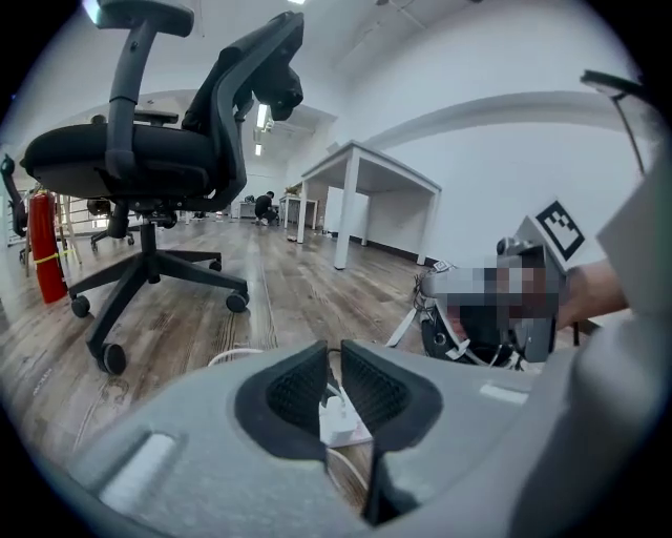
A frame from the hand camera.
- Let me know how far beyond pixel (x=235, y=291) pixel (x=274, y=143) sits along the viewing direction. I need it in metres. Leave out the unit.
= 3.96
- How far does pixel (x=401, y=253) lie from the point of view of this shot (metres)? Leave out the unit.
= 1.66
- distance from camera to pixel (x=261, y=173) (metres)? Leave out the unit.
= 5.22
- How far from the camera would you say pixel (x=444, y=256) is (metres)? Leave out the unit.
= 1.26
